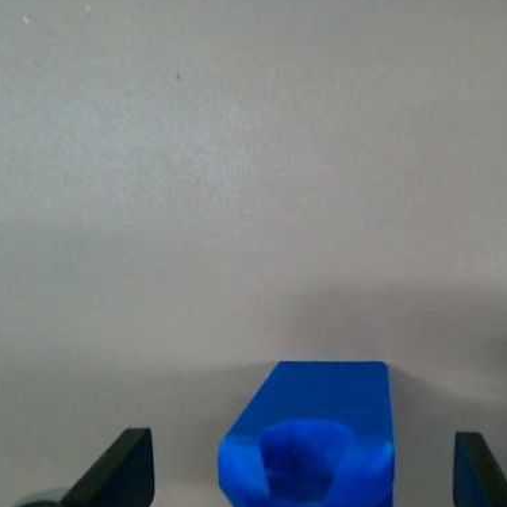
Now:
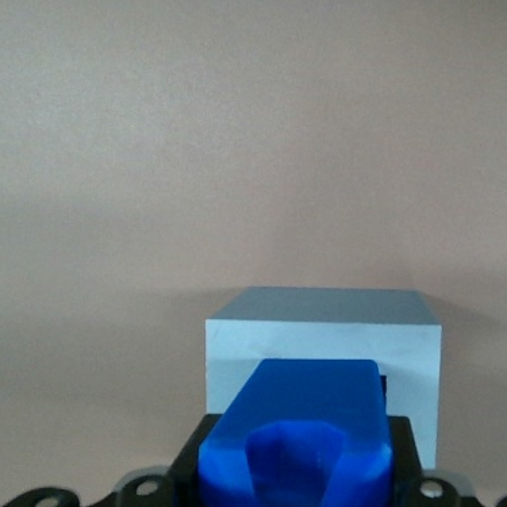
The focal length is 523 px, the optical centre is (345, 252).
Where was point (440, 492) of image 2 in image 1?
on the gripper
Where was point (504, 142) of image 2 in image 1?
out of view
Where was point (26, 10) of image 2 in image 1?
out of view
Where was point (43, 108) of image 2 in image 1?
[400, 98]
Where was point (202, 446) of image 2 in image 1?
on the gripper
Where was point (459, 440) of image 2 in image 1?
out of view
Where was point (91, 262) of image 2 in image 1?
[458, 302]
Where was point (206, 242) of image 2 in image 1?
out of view
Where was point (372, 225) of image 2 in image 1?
out of view
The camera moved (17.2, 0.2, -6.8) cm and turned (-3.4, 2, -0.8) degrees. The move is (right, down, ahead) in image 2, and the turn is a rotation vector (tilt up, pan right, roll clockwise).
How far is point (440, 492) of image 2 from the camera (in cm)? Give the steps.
In image 1: it moves with the camera, so can't triangulate
Depth by eye: about 10.4 cm
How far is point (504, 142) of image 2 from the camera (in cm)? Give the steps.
In image 1: out of view, so can't triangulate
Depth by eye: about 26.6 cm
